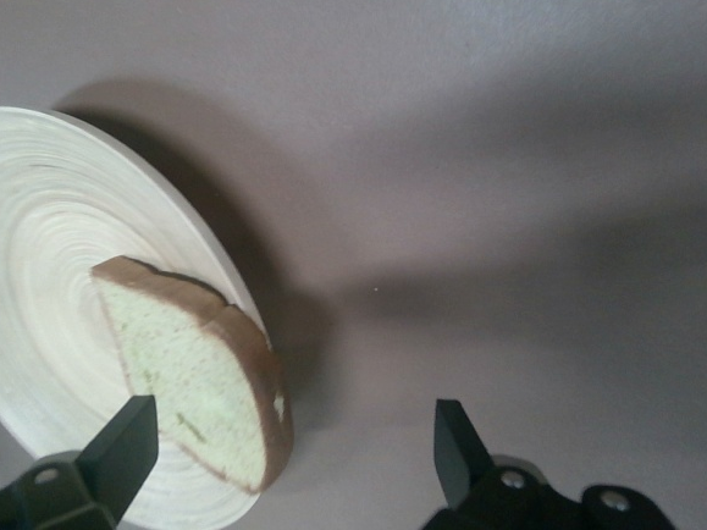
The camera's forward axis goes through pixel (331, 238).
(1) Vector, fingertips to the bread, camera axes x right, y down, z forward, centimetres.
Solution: (-6.0, -0.1, 8.1)
